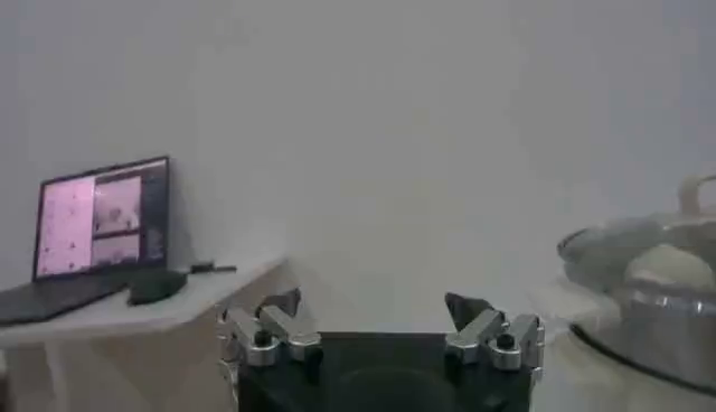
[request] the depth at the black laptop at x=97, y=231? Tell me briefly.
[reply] Its depth is about 824 millimetres.
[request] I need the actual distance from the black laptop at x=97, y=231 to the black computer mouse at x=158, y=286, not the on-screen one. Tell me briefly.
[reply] It comes to 416 millimetres.
